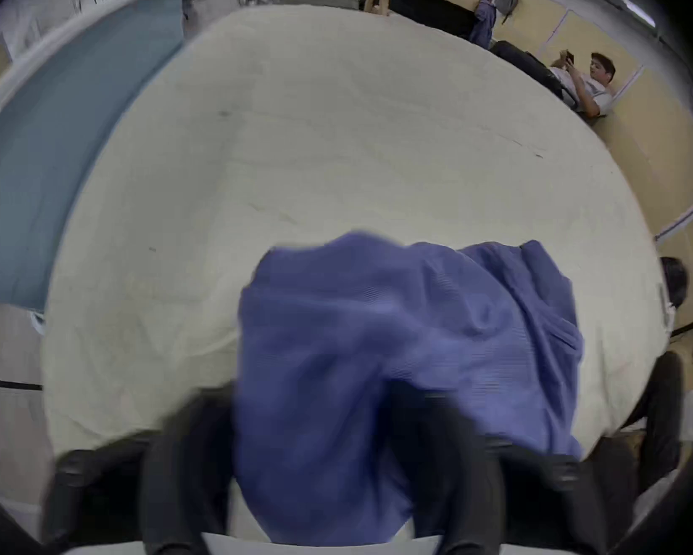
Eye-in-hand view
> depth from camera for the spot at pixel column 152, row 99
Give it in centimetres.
18.3 centimetres
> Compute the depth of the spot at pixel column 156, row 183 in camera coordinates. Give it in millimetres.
152 millimetres
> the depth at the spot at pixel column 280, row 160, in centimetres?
17.8 centimetres
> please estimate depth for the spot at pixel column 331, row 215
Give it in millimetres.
170 millimetres
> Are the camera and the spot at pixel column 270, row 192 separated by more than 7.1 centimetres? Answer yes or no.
Yes
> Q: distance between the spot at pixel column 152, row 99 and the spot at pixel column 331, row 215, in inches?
12.1 inches
